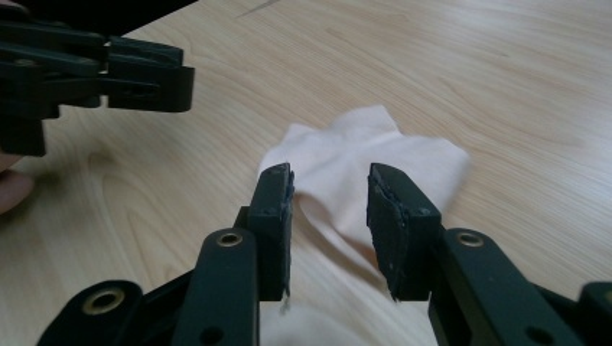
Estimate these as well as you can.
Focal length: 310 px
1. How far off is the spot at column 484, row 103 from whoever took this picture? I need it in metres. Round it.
~0.22 metres
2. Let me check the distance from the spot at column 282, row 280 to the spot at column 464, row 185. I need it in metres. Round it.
~0.14 metres
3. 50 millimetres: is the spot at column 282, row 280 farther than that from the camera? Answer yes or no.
yes
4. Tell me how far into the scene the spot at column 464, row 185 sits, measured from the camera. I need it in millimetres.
~179 millimetres
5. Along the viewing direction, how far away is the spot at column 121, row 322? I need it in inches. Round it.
~2 inches
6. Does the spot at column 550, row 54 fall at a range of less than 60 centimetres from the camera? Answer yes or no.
yes
